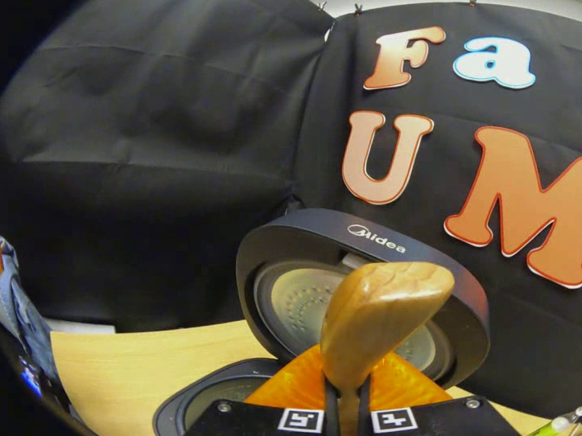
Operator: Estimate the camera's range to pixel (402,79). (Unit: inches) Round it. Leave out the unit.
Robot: 24
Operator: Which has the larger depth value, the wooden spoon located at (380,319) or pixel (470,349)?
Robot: pixel (470,349)
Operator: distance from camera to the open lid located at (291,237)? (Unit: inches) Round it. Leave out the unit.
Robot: 6
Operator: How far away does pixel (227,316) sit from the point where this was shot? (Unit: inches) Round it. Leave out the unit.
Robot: 41
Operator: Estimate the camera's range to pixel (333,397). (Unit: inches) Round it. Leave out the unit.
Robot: 3
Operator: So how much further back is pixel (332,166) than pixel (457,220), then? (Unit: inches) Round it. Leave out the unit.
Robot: 13
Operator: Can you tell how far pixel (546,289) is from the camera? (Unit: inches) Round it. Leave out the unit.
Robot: 12
